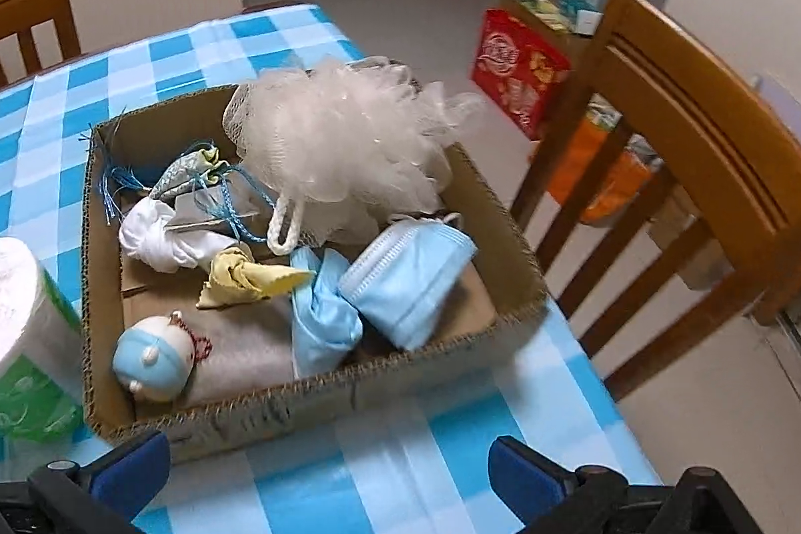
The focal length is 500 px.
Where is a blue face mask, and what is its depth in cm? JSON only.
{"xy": [401, 282], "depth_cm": 28.1}
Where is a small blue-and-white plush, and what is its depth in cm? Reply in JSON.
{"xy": [153, 360], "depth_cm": 25.4}
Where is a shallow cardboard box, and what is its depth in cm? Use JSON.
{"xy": [479, 303], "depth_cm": 32.4}
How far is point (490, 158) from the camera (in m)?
1.545
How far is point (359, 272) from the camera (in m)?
0.281
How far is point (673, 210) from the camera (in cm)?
125.3
